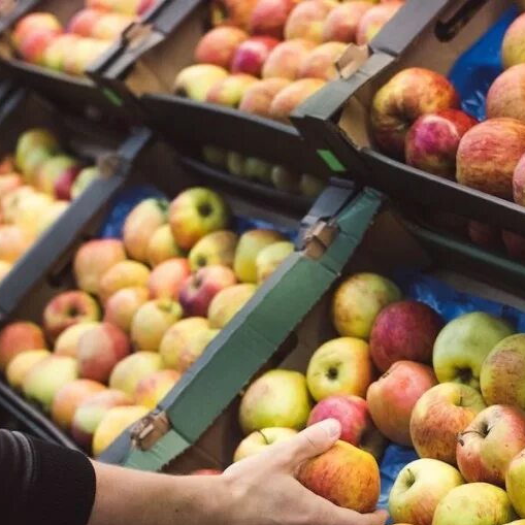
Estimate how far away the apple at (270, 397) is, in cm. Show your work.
Edge pixels: (240, 402), (311, 402)
Physical span ≈ 18.2 cm
Span in pixels = 311 − 240 = 71 px
Focal length ≈ 1180 px
Distance = focal length × physical span ÷ span in pixels = 1180 × 18.2 ÷ 71 = 302.5 cm
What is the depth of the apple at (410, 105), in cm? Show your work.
Edge pixels: (373, 141), (446, 77)
Physical span ≈ 24.6 cm
Span in pixels = √((446 − 373)² + (141 − 77)²) = 97 px
Distance = focal length × physical span ÷ span in pixels = 1180 × 24.6 ÷ 97 = 299.3 cm
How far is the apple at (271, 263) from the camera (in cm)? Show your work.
Edge pixels: (293, 244), (256, 281)
Physical span ≈ 15.6 cm
Span in pixels = √((293 − 256)² + (281 − 244)²) = 52 px
Distance = focal length × physical span ÷ span in pixels = 1180 × 15.6 ÷ 52 = 354.0 cm
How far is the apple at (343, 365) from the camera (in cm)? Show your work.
Edge pixels: (306, 370), (373, 370)
Physical span ≈ 17.4 cm
Span in pixels = 373 − 306 = 67 px
Distance = focal length × physical span ÷ span in pixels = 1180 × 17.4 ÷ 67 = 306.4 cm
